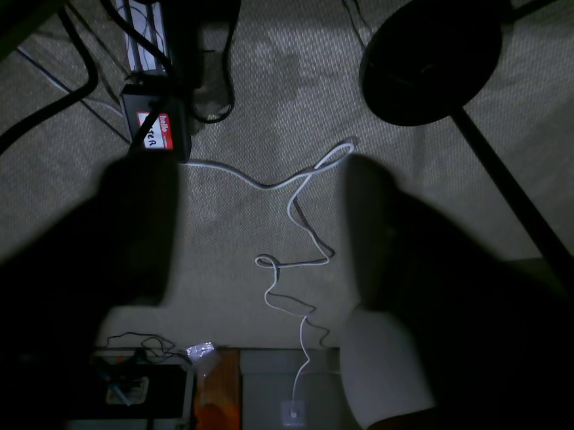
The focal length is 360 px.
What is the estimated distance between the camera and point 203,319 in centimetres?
129.3

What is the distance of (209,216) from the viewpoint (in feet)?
2.900

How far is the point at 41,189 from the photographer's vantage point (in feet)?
2.587

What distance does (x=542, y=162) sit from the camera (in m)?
0.856

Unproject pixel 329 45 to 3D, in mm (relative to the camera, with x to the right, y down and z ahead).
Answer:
(69, -282, 602)

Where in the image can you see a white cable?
(309, 234)

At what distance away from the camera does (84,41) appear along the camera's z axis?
0.555m

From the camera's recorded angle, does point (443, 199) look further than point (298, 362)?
No

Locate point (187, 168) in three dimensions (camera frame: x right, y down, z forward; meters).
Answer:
(-0.215, -0.101, 0.762)

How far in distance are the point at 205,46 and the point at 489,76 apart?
19.52 inches

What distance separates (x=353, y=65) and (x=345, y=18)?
82 mm

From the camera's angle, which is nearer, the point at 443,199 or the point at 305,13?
the point at 305,13

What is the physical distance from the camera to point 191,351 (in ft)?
4.880

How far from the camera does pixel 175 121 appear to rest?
1.915ft

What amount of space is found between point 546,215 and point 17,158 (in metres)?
1.298

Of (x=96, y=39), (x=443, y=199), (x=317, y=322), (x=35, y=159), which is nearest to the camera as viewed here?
(x=96, y=39)

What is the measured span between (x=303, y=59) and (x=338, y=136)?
0.181 m

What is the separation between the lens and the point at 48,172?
2.474 feet
